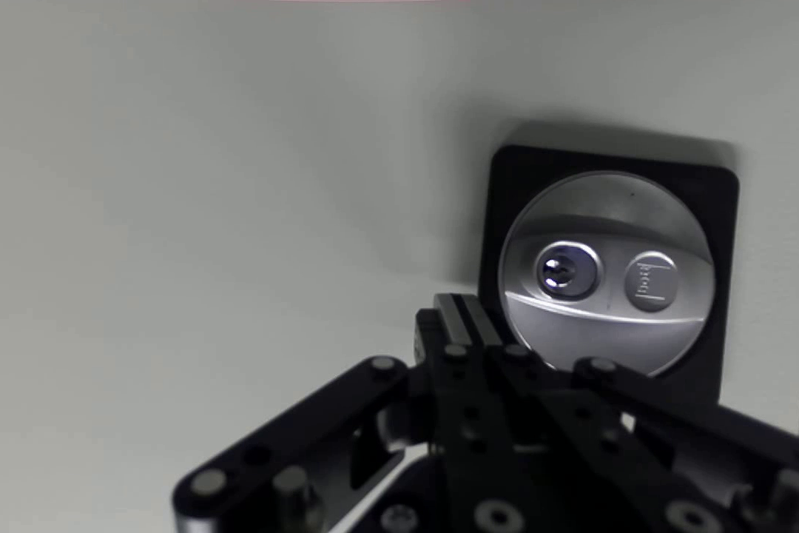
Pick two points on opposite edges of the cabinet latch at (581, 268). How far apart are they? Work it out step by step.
Actual size: about 8.7 cm
Edge pixels: (482, 258), (729, 285)
Size in pixels = sqrt((729 - 482)^2 + (285 - 258)^2) = 248 px
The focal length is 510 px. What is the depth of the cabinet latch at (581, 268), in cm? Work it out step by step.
Distance from the camera = focal length * actual size / size in pixels = 510 * 8.7 / 248 = 17.9 cm
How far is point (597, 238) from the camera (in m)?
0.173
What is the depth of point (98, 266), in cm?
19.8
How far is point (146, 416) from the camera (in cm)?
19.8
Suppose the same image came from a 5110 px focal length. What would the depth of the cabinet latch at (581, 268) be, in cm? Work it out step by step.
Distance from the camera = focal length * actual size / size in pixels = 5110 * 8.7 / 248 = 179.3 cm
